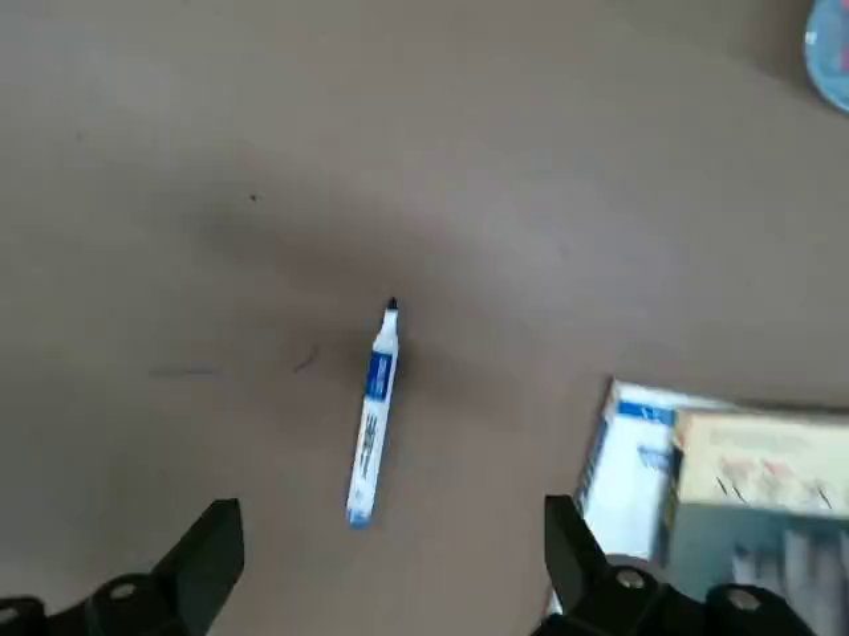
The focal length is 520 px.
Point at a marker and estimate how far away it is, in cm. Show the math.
Location: (374, 422)
Edges: (357, 528), (393, 299)
Size in the image = √((393 - 357)² + (528 - 299)²) = 232 px
Physical size ≈ 14.3 cm
Depth = focal length × physical size / size in the image = 520 × 14.3 / 232 = 32.1 cm
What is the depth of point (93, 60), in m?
0.283
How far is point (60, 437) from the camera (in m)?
0.312
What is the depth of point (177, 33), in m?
0.279
